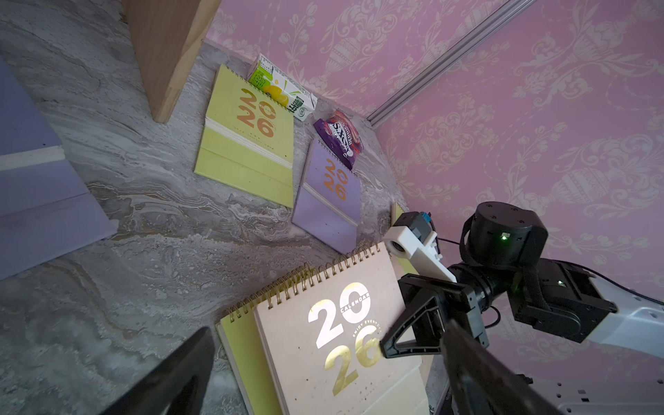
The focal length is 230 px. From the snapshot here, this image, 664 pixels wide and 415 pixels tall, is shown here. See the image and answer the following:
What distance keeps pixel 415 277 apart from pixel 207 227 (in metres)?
0.266

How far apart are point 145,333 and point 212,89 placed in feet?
1.073

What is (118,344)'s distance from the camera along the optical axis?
187 millimetres

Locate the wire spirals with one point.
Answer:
[305,280]

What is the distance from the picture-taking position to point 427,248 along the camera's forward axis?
26.4 cm

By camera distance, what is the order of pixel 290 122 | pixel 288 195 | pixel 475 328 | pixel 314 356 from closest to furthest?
pixel 314 356, pixel 475 328, pixel 288 195, pixel 290 122

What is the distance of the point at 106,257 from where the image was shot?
0.668 ft

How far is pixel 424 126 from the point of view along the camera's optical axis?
0.808 metres

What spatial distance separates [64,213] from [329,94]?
2.098ft

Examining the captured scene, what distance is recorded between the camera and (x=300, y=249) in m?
0.364

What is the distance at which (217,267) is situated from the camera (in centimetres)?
26.5

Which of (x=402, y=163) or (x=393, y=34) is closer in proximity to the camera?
(x=393, y=34)

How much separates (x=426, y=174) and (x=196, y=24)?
29.72 inches

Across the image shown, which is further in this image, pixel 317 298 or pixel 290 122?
pixel 290 122

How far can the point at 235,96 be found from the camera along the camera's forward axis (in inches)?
15.04

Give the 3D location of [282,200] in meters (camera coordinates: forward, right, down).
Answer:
(0.376, -0.077, -0.006)

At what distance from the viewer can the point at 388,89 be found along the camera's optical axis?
2.600 feet

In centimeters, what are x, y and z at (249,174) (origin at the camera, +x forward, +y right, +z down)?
(34.8, -12.0, -4.2)
